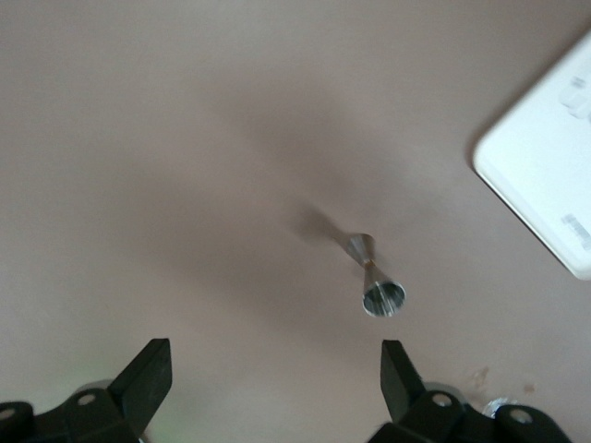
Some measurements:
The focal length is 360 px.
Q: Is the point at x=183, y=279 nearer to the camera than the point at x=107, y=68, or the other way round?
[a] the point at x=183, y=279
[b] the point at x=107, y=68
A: [b]
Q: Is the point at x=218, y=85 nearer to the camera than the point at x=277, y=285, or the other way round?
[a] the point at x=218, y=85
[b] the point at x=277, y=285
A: [a]
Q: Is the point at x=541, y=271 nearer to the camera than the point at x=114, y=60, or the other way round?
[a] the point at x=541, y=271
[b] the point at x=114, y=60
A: [b]
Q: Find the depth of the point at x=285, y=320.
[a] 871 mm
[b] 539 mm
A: [b]
